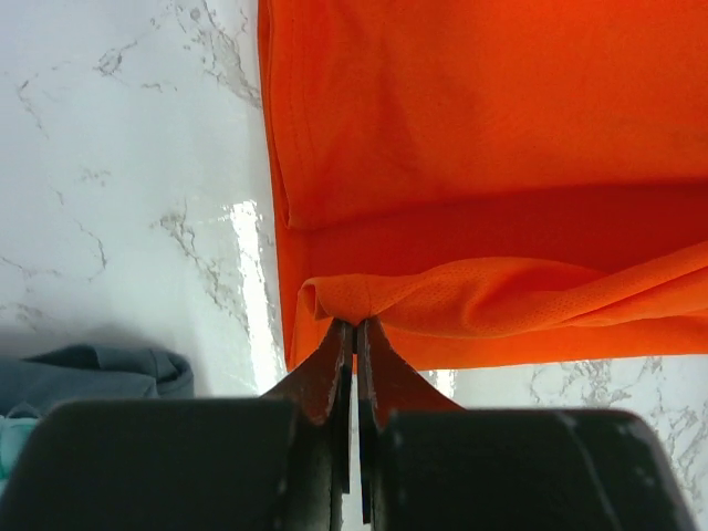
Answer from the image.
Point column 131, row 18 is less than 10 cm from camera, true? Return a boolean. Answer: false
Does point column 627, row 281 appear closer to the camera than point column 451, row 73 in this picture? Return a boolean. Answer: true
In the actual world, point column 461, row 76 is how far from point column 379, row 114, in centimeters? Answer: around 4.2 cm
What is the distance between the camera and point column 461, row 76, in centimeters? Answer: around 20.2 cm
